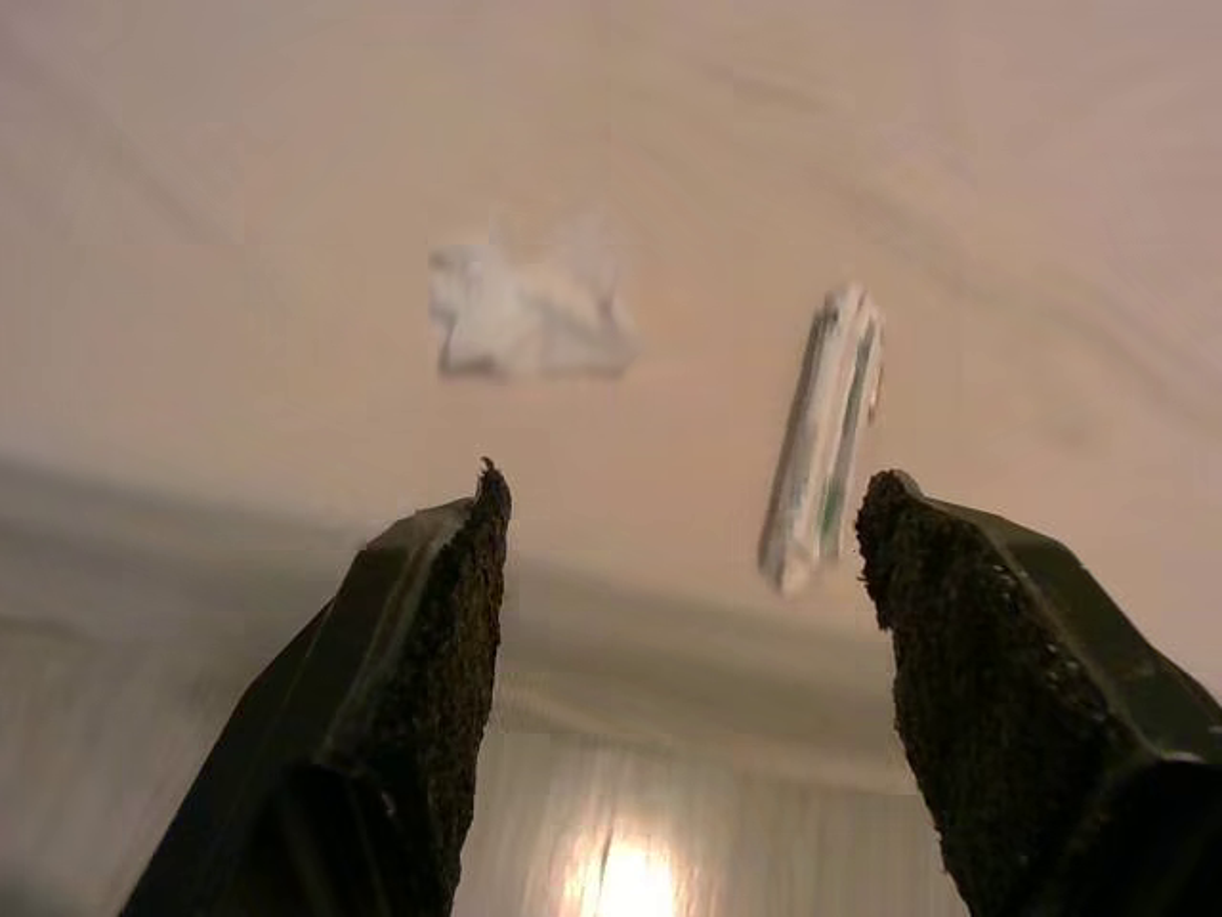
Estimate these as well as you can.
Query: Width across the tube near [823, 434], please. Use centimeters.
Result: Roughly 3.1 cm.
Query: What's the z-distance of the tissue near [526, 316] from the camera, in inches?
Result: Somewhere near 12.3 in.
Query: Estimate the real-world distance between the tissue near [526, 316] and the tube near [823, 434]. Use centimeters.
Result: Looks like 12.9 cm.
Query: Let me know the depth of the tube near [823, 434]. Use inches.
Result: It's roughly 12.1 in from the lens.
